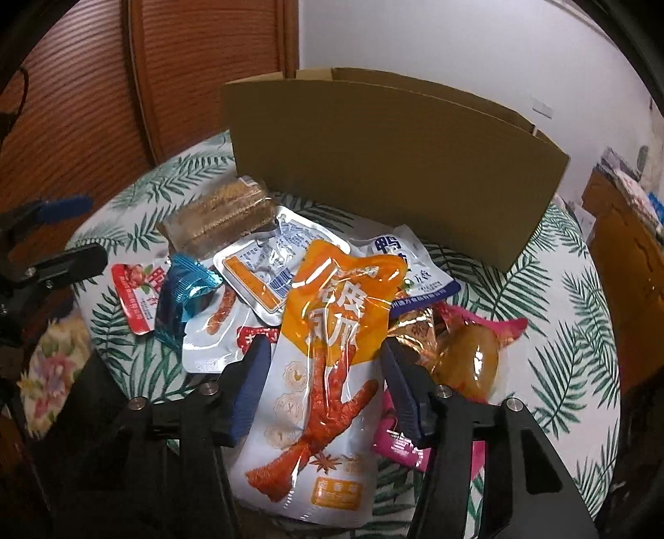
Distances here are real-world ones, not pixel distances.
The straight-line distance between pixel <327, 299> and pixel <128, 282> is 153 mm.
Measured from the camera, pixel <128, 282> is 154 mm away.
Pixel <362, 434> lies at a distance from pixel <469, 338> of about 77 mm.
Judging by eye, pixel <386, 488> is 95 mm from the camera.
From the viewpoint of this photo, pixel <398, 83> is 299 mm away.
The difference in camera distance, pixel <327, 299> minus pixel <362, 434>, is 41 mm.
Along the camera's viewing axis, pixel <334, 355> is 129 mm out.
